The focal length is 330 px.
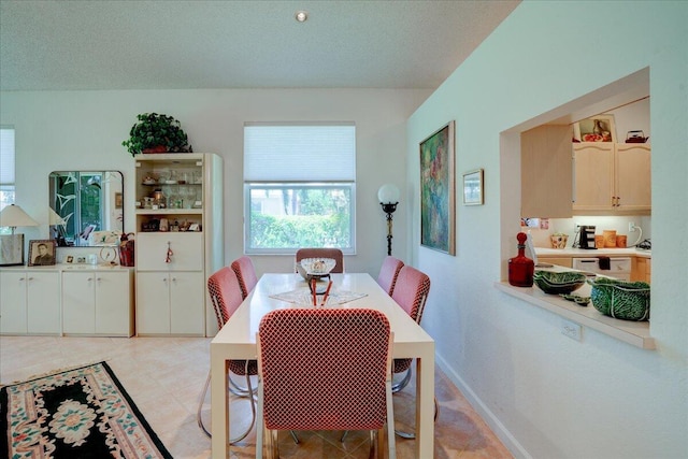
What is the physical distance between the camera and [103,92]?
3.87m

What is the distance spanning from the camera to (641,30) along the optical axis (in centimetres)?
108

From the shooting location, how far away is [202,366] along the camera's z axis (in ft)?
9.38

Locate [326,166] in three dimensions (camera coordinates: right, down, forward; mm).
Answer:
(-211, -755, 3912)

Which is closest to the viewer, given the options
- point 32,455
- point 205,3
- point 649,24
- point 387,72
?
point 649,24

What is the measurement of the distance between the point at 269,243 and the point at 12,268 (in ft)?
8.99

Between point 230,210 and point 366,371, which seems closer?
point 366,371

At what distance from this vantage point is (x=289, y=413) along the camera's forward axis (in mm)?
1294

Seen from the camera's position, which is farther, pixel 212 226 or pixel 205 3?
pixel 212 226

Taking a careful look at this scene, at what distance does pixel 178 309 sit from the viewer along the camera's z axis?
351 cm

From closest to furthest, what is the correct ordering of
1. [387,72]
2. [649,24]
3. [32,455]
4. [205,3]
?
[649,24] < [32,455] < [205,3] < [387,72]

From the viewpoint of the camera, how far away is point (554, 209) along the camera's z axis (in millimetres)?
2047

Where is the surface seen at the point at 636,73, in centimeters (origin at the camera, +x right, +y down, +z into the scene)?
(98, -52, 111)

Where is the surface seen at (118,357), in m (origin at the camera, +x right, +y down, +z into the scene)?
(-2.07, 1.17, 3.02)

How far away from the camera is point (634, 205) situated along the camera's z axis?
3.41 m

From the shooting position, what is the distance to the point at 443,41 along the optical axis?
2.86 metres

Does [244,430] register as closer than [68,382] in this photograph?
Yes

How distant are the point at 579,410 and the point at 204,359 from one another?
9.19ft

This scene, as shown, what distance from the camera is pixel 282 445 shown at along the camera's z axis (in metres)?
1.87

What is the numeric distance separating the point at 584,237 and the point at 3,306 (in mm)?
6246

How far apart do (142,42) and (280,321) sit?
2995 mm

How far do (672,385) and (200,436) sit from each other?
2.20m

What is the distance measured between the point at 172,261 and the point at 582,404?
356 cm
